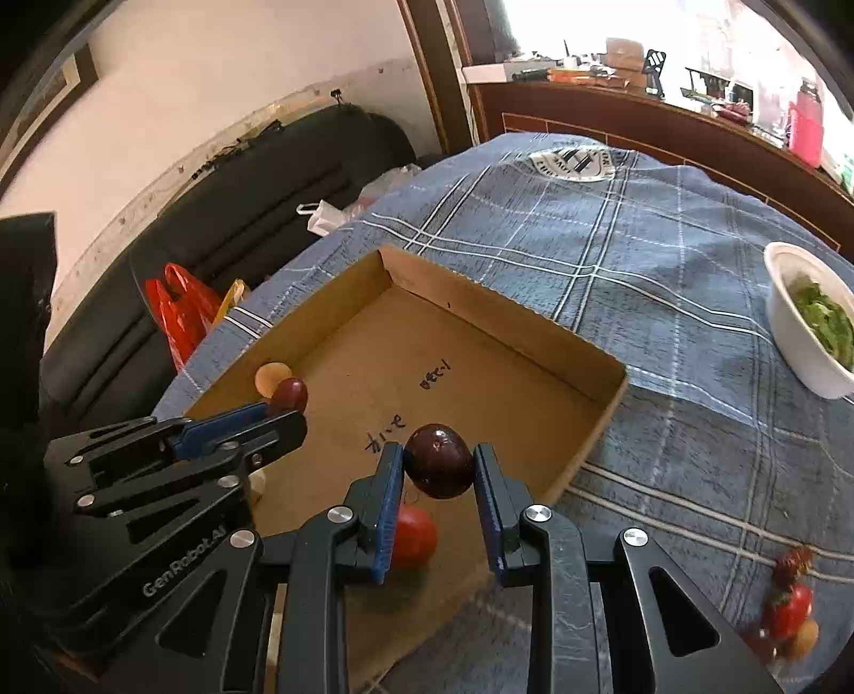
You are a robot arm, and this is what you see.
Query: The tan round fruit at x=271, y=374 stays put while the red tomato at x=413, y=550 is moved to it. Is that move closer to the camera or farther from the camera?
Result: Farther.
Query: Imagine someone sliding the dark cherry-like fruit at x=437, y=456 over to the tan round fruit at x=271, y=374. Right or left, in the image?
Result: Left.
Query: Pretend the robot grabs the blue checked cloth at x=650, y=288 and brings it to the red tomato at x=413, y=550. Does the gripper carry it left or right in the frame?
Result: Left.
Query: Is the dark cherry-like fruit at x=437, y=456 narrow enough for fingers limited to a 10 mm opening? Reply YES or NO.
Result: NO.
Query: With the blue checked cloth at x=650, y=288 as the fixed target, is the red tomato at x=413, y=550 moved down or up in the image?
Result: Up.
Query: To land on the tan round fruit at x=271, y=374, should the red tomato at x=413, y=550 move up or down on screen?
Result: Up.
